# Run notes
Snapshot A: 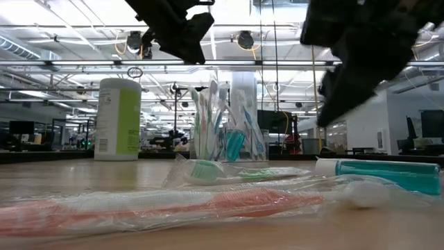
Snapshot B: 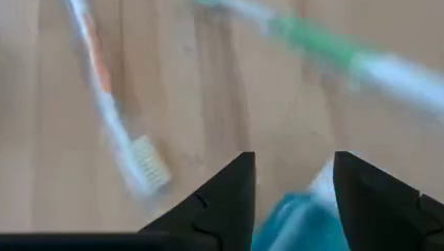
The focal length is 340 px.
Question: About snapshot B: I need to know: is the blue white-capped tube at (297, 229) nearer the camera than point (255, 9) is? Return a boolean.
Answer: True

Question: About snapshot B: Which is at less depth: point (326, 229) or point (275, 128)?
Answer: Point (326, 229).

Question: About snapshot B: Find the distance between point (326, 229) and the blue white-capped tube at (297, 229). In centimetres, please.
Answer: 1.3 cm.

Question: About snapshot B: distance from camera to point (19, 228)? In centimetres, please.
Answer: 21.9 cm.

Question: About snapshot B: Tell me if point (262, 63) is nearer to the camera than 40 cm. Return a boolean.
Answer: True

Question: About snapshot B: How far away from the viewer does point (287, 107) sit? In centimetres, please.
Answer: 17.2 cm.

